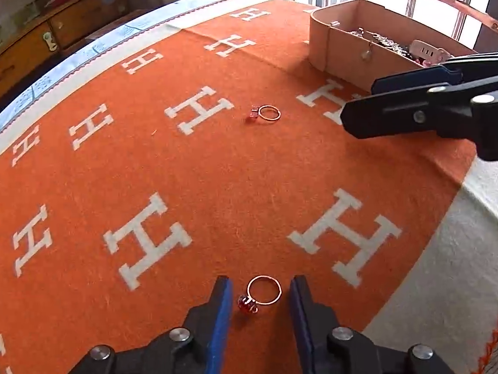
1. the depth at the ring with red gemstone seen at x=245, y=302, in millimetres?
Around 121 mm.
